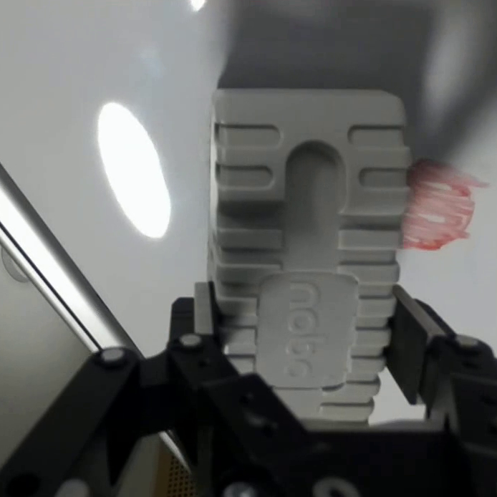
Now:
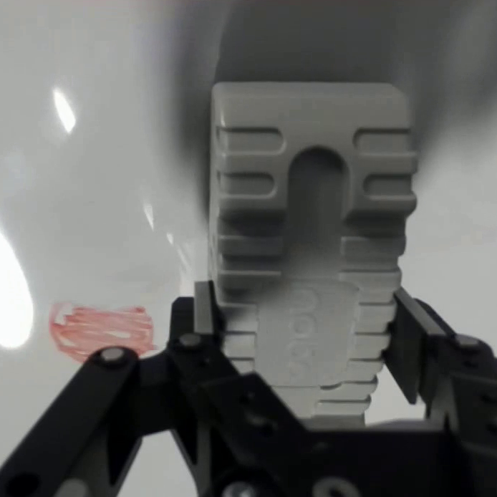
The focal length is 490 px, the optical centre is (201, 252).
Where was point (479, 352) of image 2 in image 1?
on the gripper
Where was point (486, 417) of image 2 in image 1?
on the gripper
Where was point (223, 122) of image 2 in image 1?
moved
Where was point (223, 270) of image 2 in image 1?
moved
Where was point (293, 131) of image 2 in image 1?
moved
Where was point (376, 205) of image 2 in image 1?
moved
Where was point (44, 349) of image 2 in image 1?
hidden
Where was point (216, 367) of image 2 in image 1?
on the gripper
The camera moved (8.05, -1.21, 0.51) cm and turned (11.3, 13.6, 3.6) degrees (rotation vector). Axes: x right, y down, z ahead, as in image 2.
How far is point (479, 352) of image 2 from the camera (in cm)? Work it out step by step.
In image 1: it moves with the camera, so can't triangulate
Depth by eye: about 12.5 cm
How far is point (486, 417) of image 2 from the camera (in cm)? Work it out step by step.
In image 1: it moves with the camera, so can't triangulate
Depth by eye: about 8.9 cm
